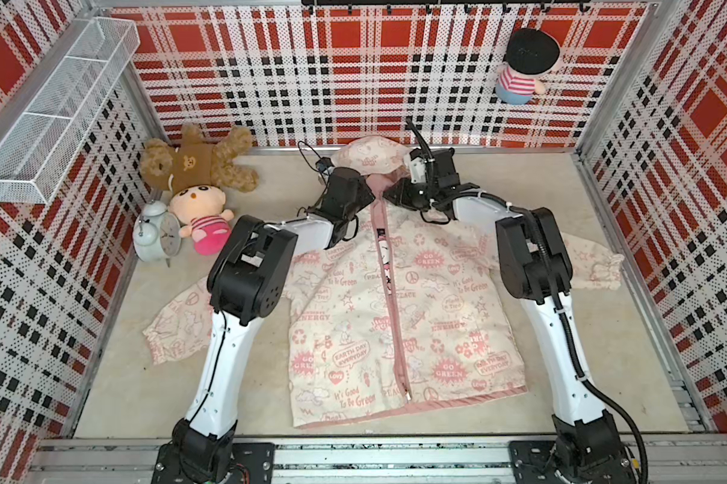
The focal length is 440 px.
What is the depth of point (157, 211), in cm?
95.8
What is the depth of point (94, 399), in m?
0.827
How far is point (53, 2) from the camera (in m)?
0.829
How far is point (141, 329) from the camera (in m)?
0.891
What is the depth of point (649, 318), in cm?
94.5
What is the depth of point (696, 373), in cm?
87.9
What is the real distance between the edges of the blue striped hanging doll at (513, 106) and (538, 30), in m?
0.167
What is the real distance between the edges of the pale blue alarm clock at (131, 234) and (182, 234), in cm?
11.9
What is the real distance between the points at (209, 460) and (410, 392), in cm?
36.3
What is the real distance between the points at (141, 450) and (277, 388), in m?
0.249
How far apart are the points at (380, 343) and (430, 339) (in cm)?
10.1
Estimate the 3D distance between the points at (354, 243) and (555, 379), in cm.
50.2
